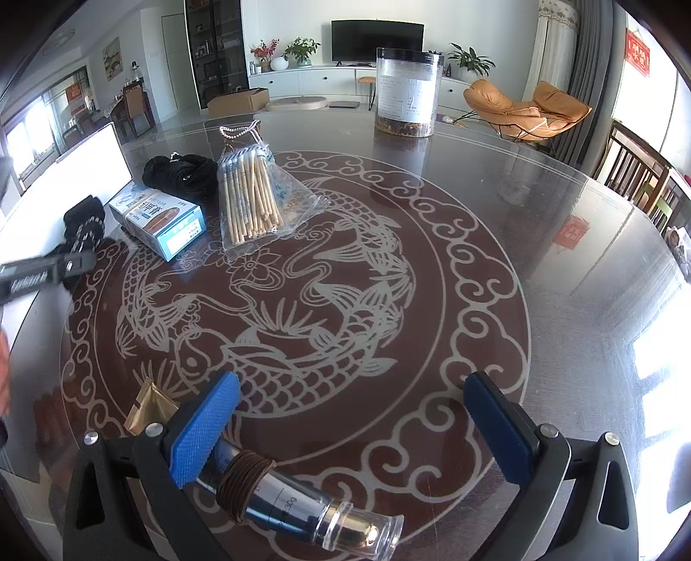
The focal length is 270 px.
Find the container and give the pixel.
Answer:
(87,159)

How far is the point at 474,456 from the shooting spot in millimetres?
93

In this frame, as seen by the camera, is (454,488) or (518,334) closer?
(454,488)

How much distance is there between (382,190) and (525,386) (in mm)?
178

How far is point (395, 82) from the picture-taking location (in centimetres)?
23.5

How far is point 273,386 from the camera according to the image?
0.114 meters

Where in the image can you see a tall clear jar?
(407,92)

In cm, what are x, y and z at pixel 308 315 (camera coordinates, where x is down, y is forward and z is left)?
(1.0, 13.7, 2.1)

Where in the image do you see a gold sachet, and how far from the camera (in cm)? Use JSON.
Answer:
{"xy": [149, 406], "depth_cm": 9.0}

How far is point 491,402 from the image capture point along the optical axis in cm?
8.3

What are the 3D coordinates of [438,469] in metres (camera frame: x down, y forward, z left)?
(0.074, 0.091, -0.037)

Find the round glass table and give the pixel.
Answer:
(561,241)

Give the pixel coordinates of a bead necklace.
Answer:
(240, 130)

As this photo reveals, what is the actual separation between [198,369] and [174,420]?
5.3 cm

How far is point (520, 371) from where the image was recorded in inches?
4.55

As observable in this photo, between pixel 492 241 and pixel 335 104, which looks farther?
pixel 335 104

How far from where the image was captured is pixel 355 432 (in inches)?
4.04

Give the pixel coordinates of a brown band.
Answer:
(245, 485)

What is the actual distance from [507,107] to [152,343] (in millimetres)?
2216

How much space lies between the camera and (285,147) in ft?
0.879

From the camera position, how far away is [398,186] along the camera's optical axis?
8.31 inches

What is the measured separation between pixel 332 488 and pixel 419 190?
8.56 inches

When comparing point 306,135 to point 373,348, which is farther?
point 306,135
